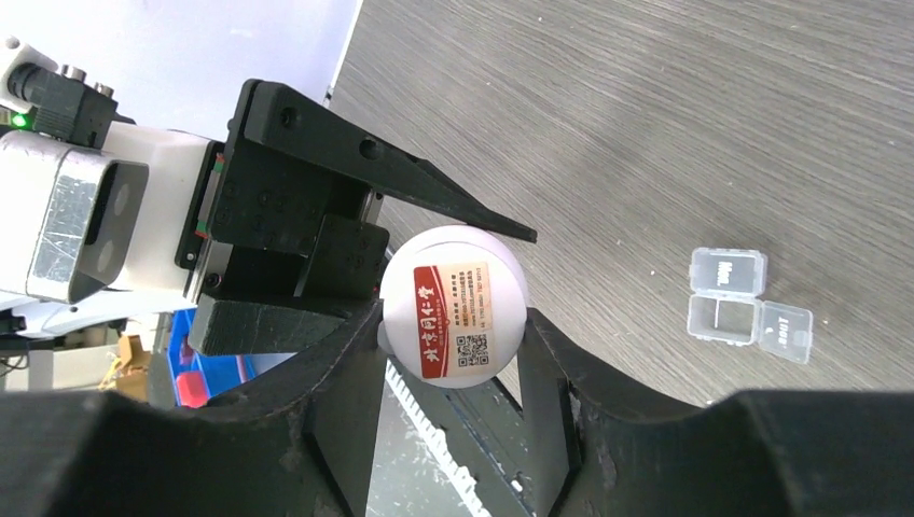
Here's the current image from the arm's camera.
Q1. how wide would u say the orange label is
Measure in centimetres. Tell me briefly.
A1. Probably around 2 cm.

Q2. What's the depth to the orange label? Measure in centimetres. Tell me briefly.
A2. 12 cm from the camera.

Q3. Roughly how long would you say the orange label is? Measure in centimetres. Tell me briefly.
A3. Around 3 cm long.

